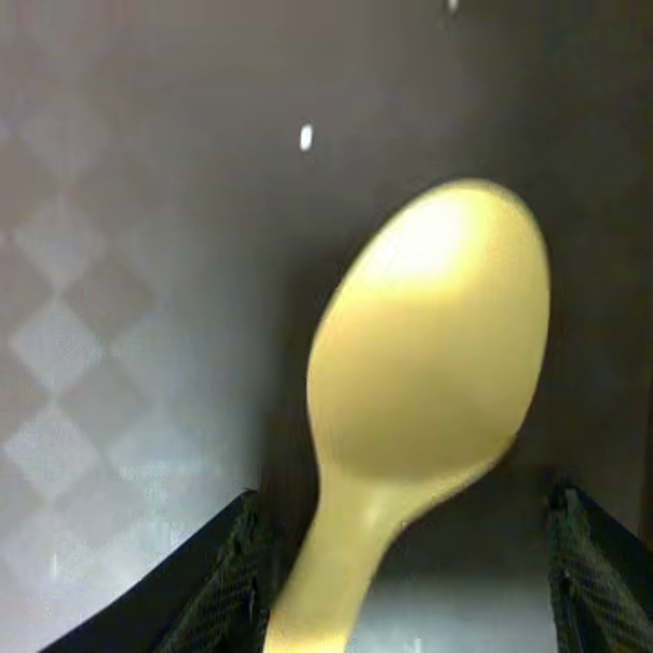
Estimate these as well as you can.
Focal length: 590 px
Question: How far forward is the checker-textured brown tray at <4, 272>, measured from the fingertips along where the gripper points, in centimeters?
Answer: approximately 2.1 centimeters

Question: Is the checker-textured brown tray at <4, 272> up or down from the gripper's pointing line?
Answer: up

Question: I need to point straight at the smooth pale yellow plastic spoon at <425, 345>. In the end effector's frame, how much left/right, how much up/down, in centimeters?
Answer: 0.4 centimeters to the right; 3.2 centimeters up

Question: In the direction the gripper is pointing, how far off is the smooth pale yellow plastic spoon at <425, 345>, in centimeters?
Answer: approximately 0.6 centimeters

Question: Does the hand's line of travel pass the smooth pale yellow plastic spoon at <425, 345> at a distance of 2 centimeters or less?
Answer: no

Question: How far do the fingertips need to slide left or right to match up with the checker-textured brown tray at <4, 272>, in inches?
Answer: 2.6 inches to the left

